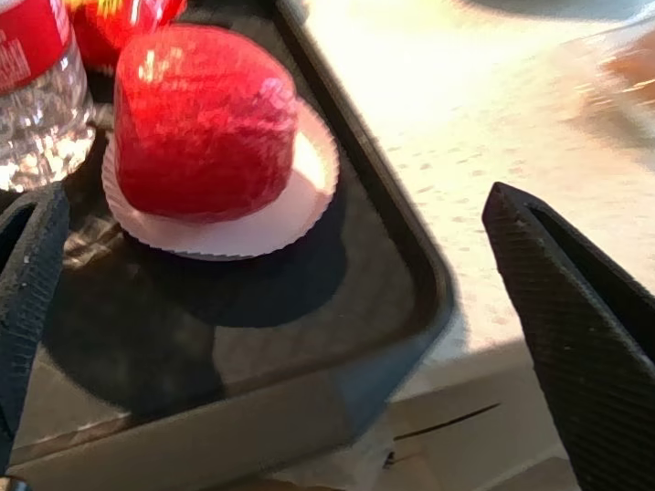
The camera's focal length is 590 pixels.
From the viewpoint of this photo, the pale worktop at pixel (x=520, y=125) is 0.320 m away.
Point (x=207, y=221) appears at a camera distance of 0.241 m.
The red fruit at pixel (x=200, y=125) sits 0.206 m from the camera.
